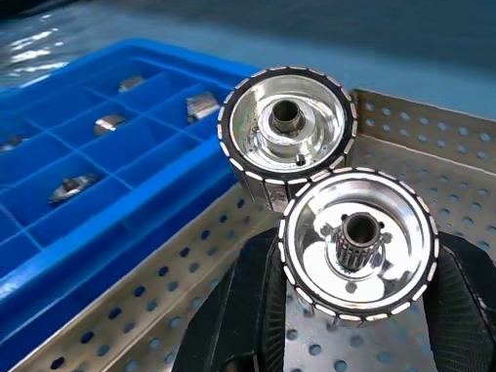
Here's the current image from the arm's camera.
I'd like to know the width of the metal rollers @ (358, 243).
Around 3.4cm, I'd say.

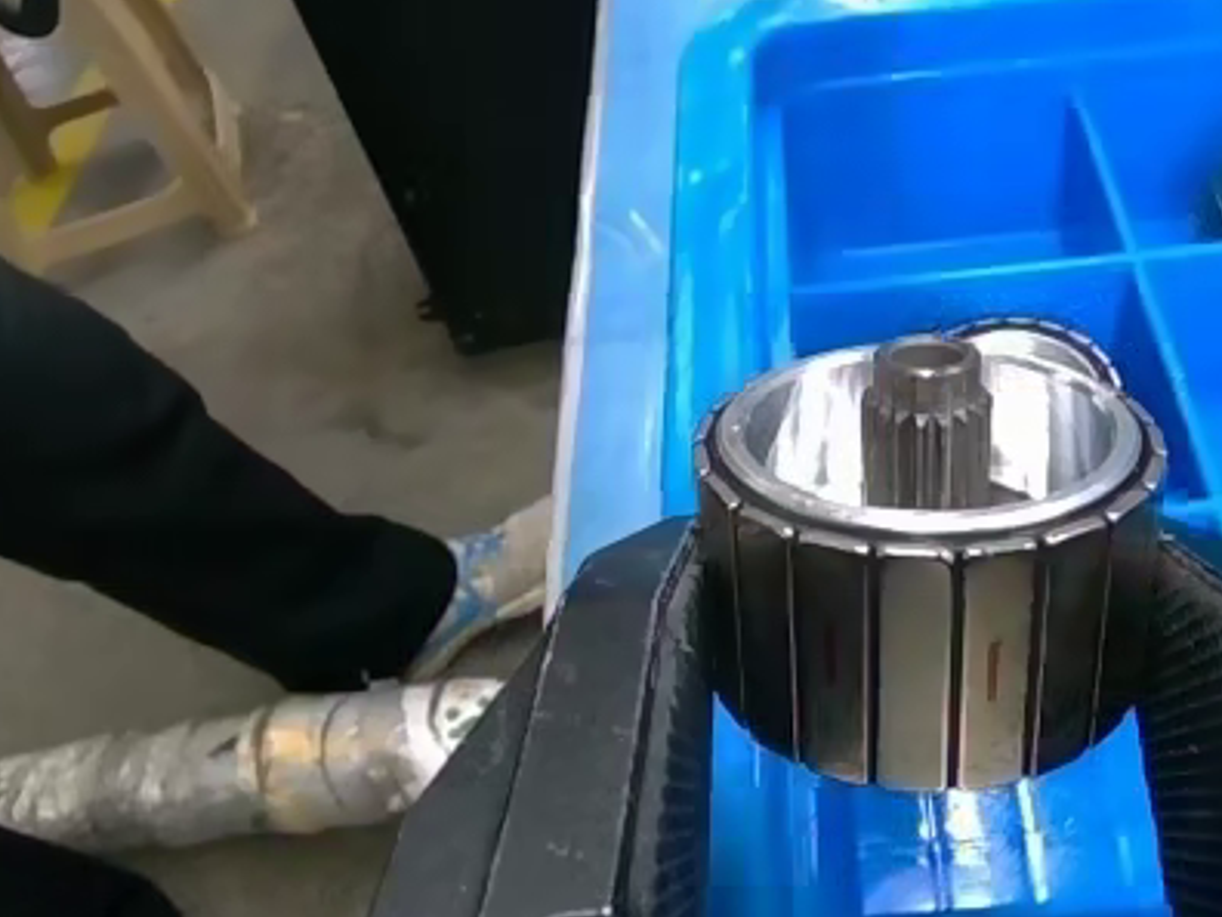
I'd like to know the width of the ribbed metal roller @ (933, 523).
Around 3.2cm, I'd say.

